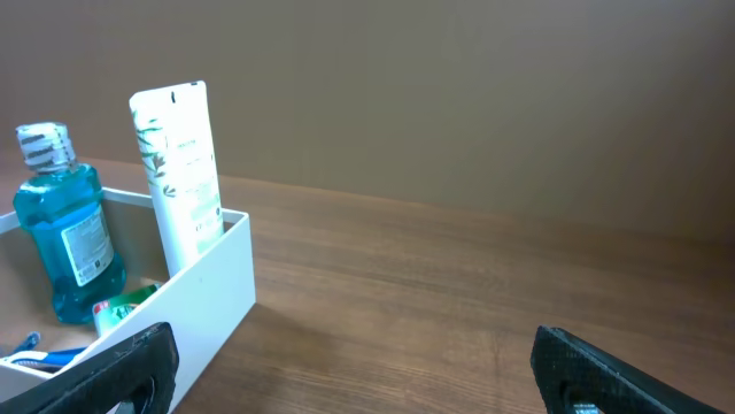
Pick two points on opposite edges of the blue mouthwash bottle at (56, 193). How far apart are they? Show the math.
Actual span ≈ 16.3 cm
Edge pixels: (36, 124), (91, 310)
Span in the image = sqrt((91 - 36)^2 + (310 - 124)^2) = 194 px
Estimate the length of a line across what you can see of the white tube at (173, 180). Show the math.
Actual span ≈ 5.1 cm
Edge pixels: (149, 185), (215, 173)
Span in the image = sqrt((215 - 149)^2 + (185 - 173)^2) = 67 px
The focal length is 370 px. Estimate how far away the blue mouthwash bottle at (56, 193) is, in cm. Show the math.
Depth = focal length * actual span / span in the image = 370 * 16.3 / 194 = 31.1 cm
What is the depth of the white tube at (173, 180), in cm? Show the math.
Depth = focal length * actual span / span in the image = 370 * 5.1 / 67 = 28.2 cm
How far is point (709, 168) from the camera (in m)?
0.517
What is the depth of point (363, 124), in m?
0.586
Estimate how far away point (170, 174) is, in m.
0.263
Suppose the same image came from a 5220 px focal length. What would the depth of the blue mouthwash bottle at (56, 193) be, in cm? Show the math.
Depth = focal length * actual span / span in the image = 5220 * 16.3 / 194 = 438.6 cm
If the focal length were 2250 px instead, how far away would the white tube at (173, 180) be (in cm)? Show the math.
Depth = focal length * actual span / span in the image = 2250 * 5.1 / 67 = 171.3 cm
